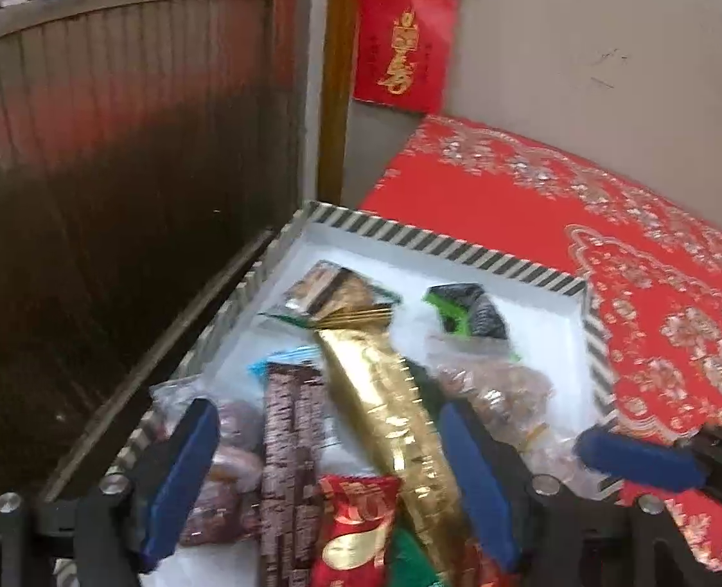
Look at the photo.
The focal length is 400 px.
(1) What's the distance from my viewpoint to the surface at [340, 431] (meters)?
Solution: 0.166 meters.
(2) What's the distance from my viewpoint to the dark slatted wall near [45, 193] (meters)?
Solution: 0.238 meters.
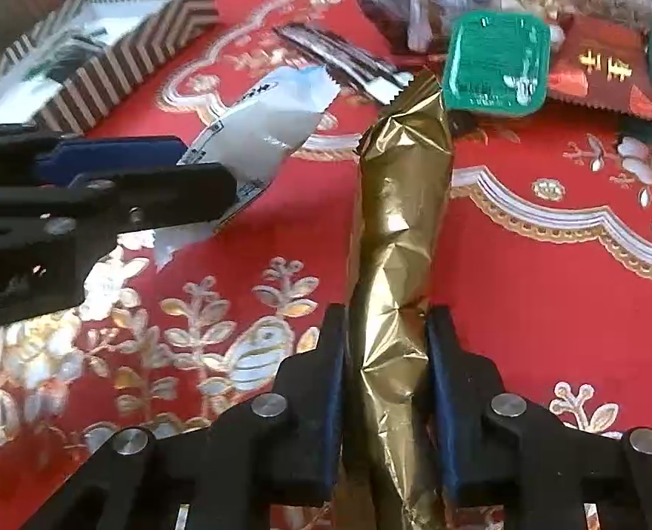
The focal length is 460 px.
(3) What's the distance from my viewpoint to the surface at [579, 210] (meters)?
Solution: 0.142 meters.
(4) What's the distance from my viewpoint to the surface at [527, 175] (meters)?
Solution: 0.156 meters.
